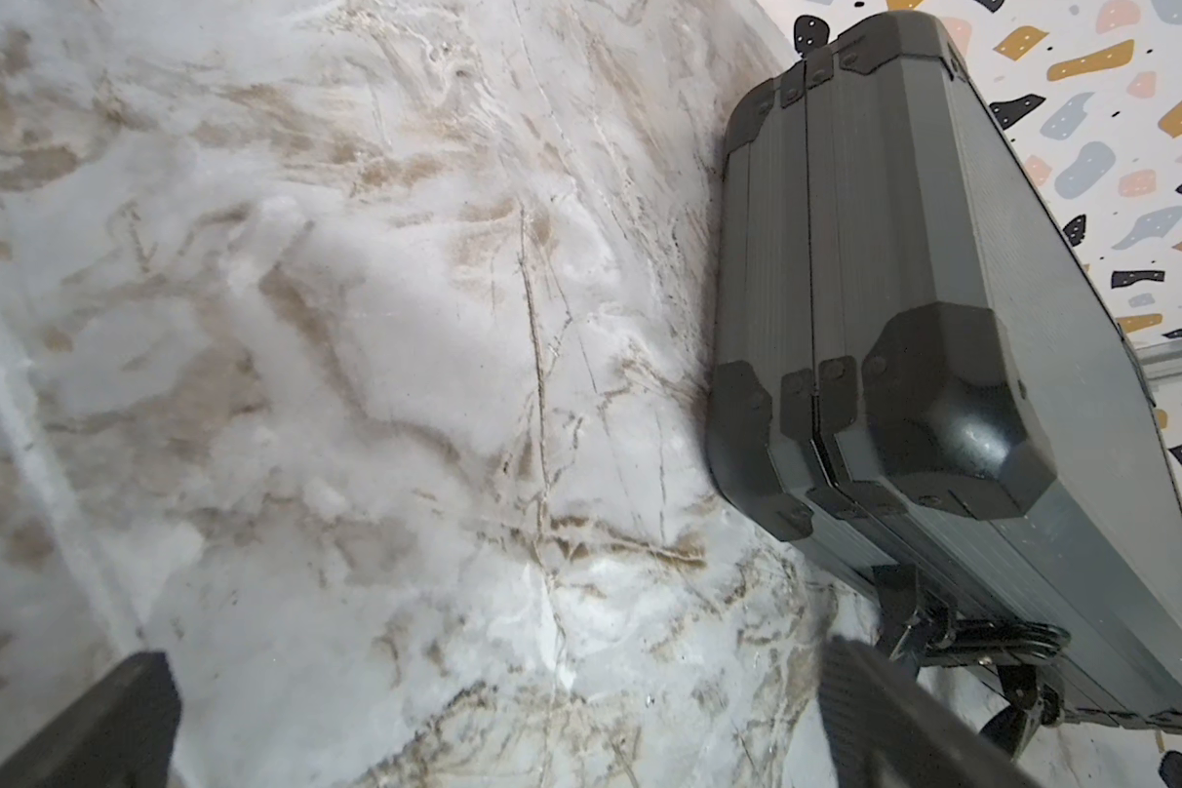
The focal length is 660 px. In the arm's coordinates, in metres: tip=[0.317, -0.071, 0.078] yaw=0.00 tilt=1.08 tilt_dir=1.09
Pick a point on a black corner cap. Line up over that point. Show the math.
Black corner cap: pixel (956, 437)
Where the gripper would land: (298, 665)
Error right in the picture ~ 0.151 m
Error up in the picture ~ 0.052 m
Picture right, in the arm's axes = (cos(yaw), sin(yaw)) = (cos(0.00), sin(0.00)) = (1.000, 0.000)
Picture up, in the arm's axes = (-sin(yaw), cos(yaw)) = (0.000, 1.000)
Move = error right * picture right + error up * picture up = 0.151 * (1.000, 0.000) + 0.052 * (0.000, 1.000) = (0.151, 0.052) m
Target = tip + move = (0.317, -0.071) + (0.151, 0.052) = (0.468, -0.019) m
Distance to move = sqrt(0.151**2 + 0.052**2) = 0.160 m
Lined up before moving (within 0.02 m)? 0.160 >= 0.02, so no
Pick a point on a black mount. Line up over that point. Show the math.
Black mount: pixel (924, 636)
Where the gripper would land: (298, 665)
Error right in the picture ~ 0.235 m
Error up in the picture ~ 0.003 m
Picture right, in the arm's axes = (cos(yaw), sin(yaw)) = (cos(0.00), sin(0.00)) = (1.000, 0.000)
Picture up, in the arm's axes = (-sin(yaw), cos(yaw)) = (0.000, 1.000)
Move = error right * picture right + error up * picture up = 0.235 * (1.000, 0.000) + 0.003 * (0.000, 1.000) = (0.235, 0.003) m
Target = tip + move = (0.317, -0.071) + (0.235, 0.003) = (0.552, -0.068) m
Distance to move = sqrt(0.235**2 + 0.003**2) = 0.235 m
Lined up before moving (within 0.02 m)? 0.235 >= 0.02, so no
